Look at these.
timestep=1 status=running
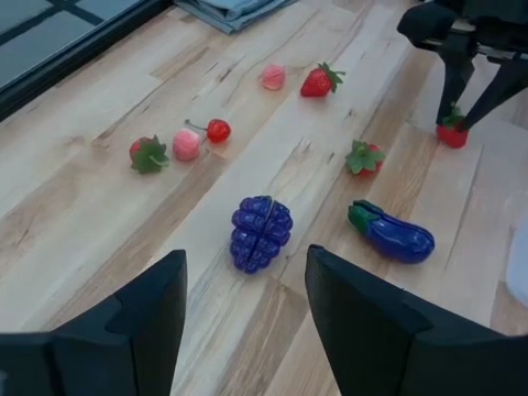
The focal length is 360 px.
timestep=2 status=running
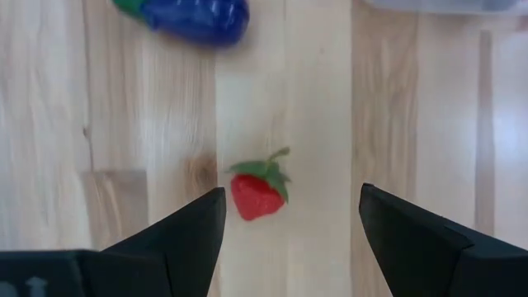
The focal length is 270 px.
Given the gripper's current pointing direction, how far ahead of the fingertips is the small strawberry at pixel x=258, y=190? Still 0.030 m.
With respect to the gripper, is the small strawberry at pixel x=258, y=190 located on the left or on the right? Left, no doubt.
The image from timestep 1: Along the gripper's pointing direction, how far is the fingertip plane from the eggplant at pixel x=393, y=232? It's 0.179 m.
